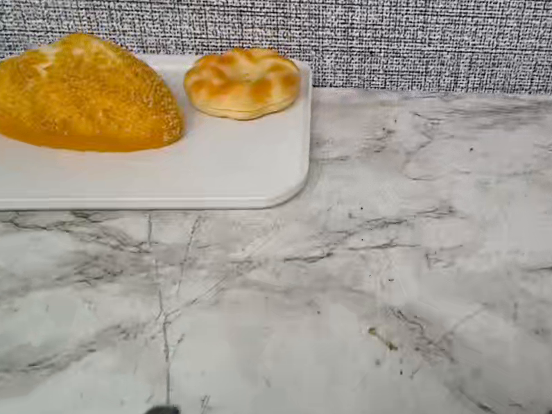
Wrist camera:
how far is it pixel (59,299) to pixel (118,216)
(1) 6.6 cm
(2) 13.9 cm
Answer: (1)
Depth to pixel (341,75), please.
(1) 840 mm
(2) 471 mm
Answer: (2)
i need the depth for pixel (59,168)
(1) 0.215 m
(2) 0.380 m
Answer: (2)
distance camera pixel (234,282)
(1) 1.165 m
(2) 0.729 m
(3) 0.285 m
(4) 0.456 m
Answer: (3)
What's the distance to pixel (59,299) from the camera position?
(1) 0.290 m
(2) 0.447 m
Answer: (1)
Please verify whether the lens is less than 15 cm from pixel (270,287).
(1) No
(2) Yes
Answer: (1)
